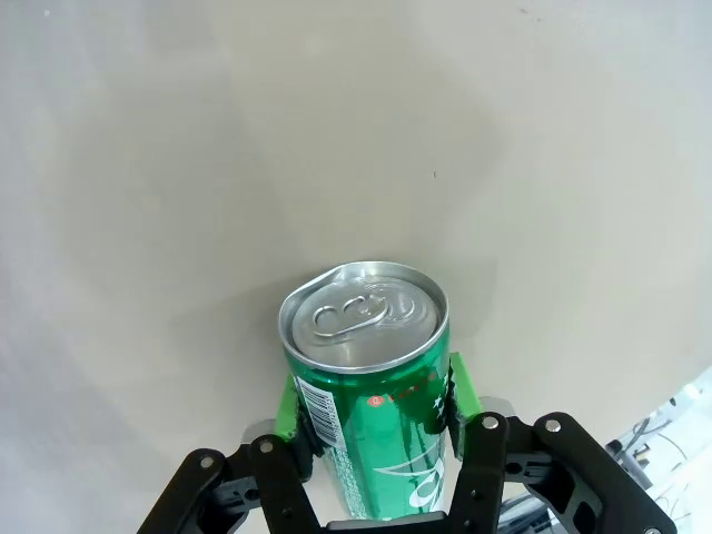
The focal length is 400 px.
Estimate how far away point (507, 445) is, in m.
0.106
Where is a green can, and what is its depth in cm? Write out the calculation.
Position in the image: (364, 330)
Endpoints: (297, 390), (446, 390)
Span in pixels = 446 − 297 = 149 px
Real span ≈ 4.8 cm
Distance from the camera = focal length × real span ÷ span in pixels = 400 × 4.8 ÷ 149 = 12.9 cm
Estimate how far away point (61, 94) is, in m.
0.088
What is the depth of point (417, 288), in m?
0.129
